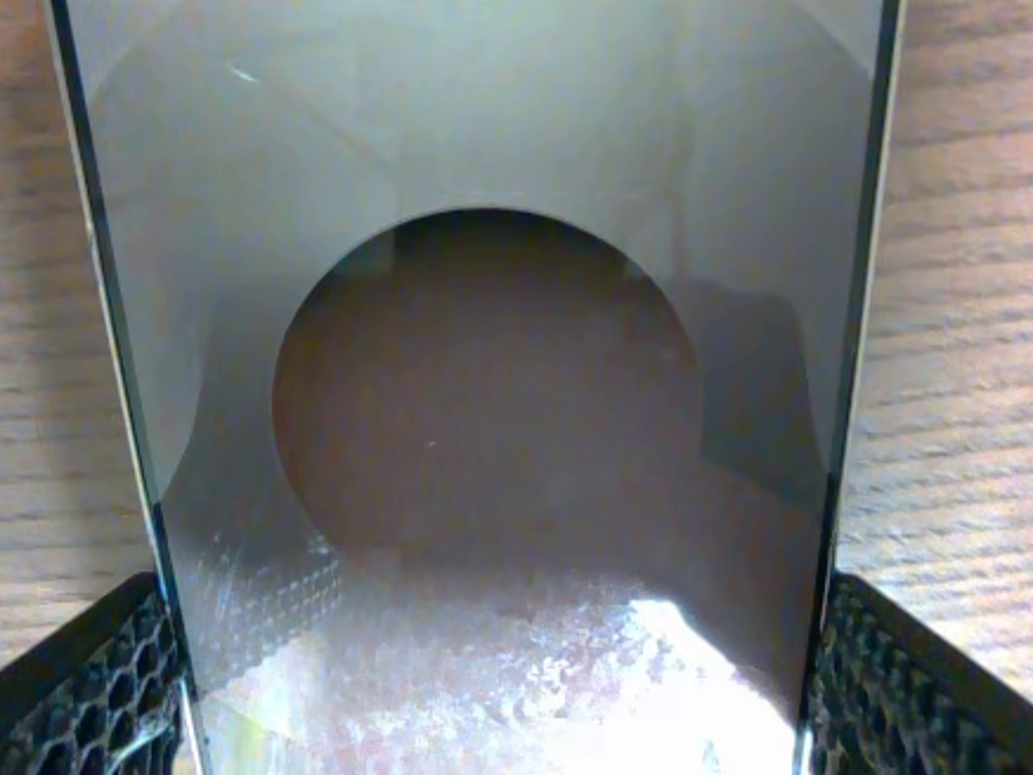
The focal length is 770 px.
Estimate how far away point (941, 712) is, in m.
0.065
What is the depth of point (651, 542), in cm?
8.4
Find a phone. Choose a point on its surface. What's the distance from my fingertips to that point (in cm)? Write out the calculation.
Where the fingertips would meet: pixel (487, 623), depth ≈ 9.5 cm
Phone: pixel (481, 150), depth ≈ 7.1 cm
Ahead = object depth − fingertip depth = 7.1 − 9.5 = -2.4 cm
Right of the fingertips ≈ 0.0 cm
Down from the fingertips ≈ -5.2 cm
Distance = √(ahead² + right² + down²) = √((-2.4)² + 0.0² + (-5.2)²) = 5.7 cm
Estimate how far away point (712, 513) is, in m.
0.083
